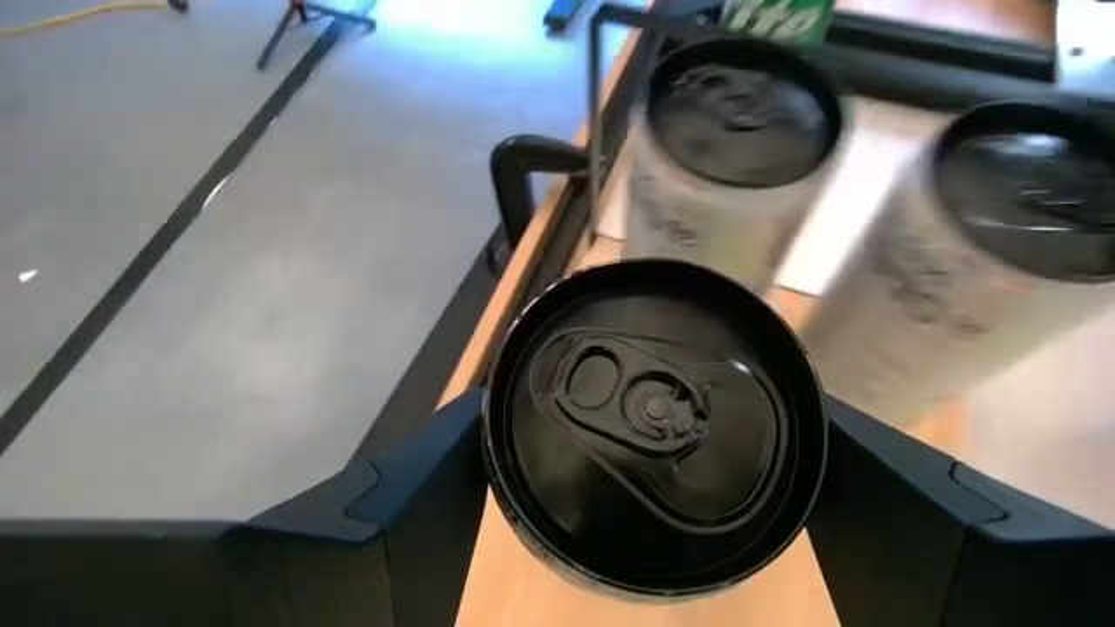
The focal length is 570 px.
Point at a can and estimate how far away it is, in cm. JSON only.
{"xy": [978, 272], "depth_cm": 12.8}
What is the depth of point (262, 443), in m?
1.160
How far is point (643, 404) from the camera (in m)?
0.086
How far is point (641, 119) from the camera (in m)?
0.149
